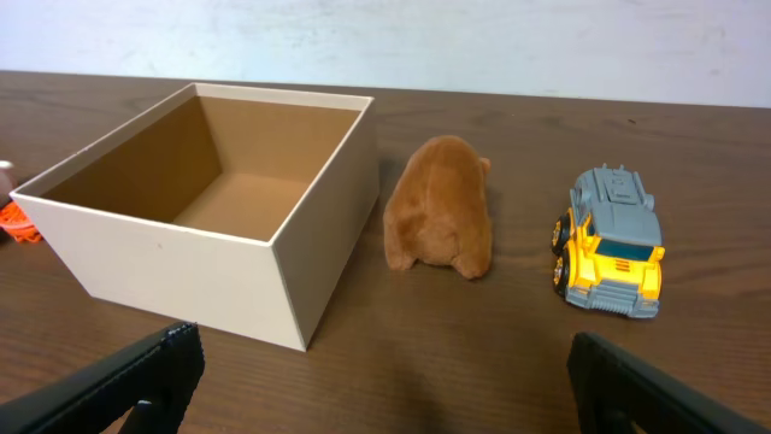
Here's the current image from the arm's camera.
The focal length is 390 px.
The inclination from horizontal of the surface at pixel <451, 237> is 86°.
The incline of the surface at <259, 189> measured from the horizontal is 0°.
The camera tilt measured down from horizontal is 40°.
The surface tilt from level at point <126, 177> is 89°.
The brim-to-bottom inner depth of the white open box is 10.6 centimetres.
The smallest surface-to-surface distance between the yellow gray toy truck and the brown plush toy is 4.6 centimetres.
